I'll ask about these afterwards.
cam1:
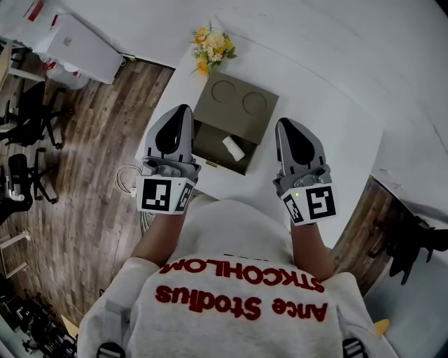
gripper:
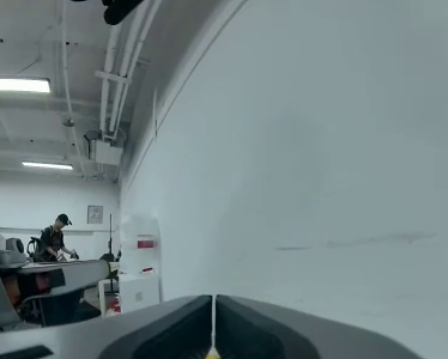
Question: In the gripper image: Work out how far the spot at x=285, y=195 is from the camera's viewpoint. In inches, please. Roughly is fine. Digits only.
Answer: 17

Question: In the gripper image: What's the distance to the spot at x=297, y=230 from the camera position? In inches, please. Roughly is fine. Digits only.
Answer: 15

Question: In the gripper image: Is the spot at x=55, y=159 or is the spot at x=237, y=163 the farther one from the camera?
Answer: spot at x=55, y=159

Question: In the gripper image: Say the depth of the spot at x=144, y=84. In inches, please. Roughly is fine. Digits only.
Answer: 91

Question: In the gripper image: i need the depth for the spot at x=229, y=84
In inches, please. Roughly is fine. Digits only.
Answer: 28

